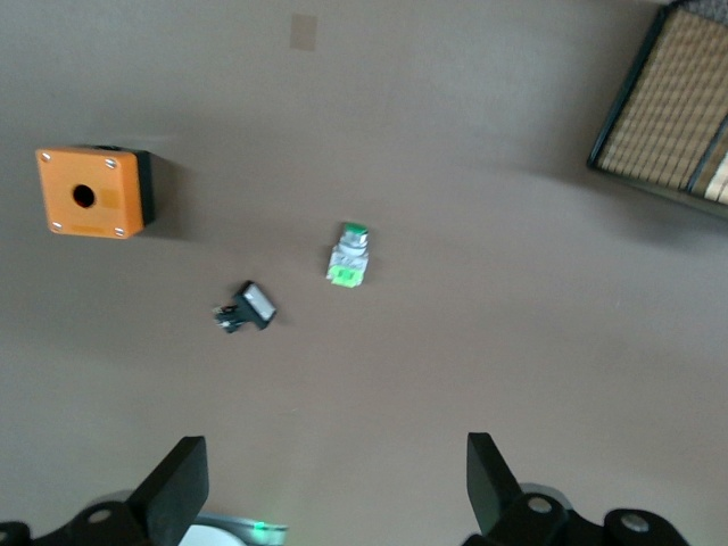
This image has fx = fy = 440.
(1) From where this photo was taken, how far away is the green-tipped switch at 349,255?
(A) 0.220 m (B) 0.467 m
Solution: (B)
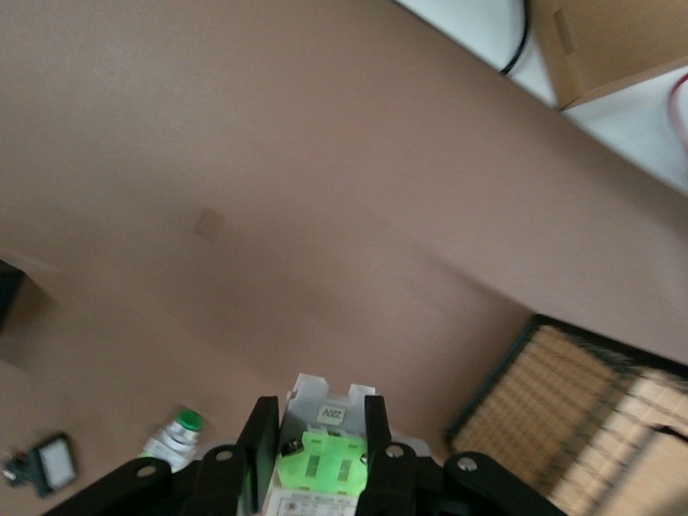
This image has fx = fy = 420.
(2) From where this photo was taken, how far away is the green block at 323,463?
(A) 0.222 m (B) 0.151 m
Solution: (B)
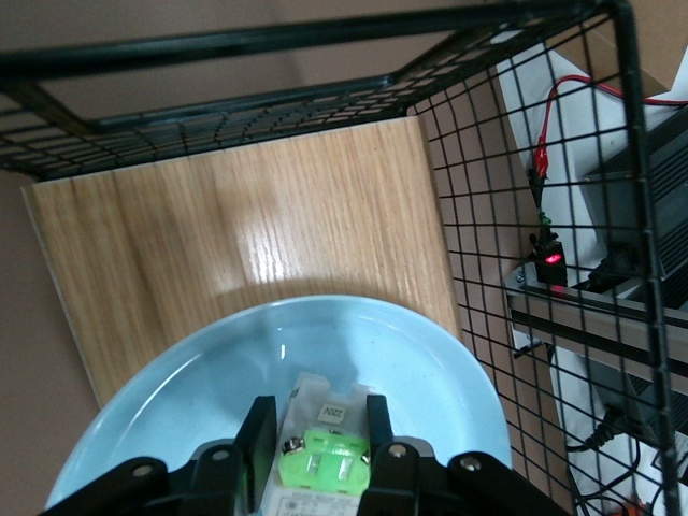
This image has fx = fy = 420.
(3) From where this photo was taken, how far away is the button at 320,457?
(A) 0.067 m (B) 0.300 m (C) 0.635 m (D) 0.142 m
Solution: (D)
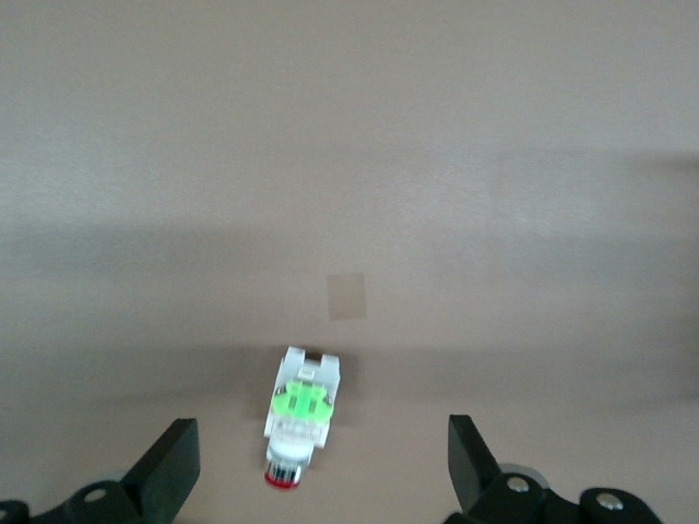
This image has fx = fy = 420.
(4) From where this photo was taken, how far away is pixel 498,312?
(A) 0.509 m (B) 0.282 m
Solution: (B)
